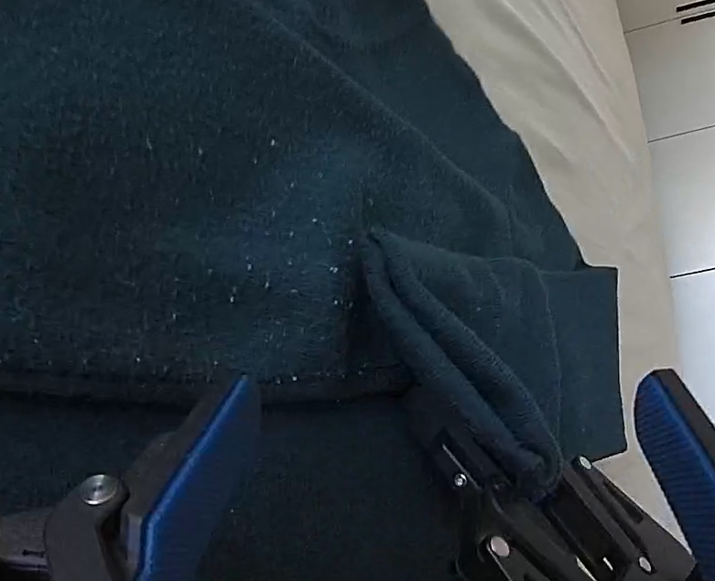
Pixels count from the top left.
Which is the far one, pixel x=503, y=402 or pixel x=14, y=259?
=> Pixel x=503, y=402 is further away.
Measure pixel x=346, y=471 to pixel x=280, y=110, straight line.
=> Somewhere around 0.106 m.
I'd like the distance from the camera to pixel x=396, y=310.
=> Somewhere near 0.175 m.
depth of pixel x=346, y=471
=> It's roughly 0.158 m from the lens.
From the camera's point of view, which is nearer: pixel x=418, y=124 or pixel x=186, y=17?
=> Pixel x=186, y=17 is the nearer one.
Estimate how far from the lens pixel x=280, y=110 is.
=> It's roughly 0.157 m from the lens.
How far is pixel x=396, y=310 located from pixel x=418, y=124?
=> Best guess: 0.093 m.
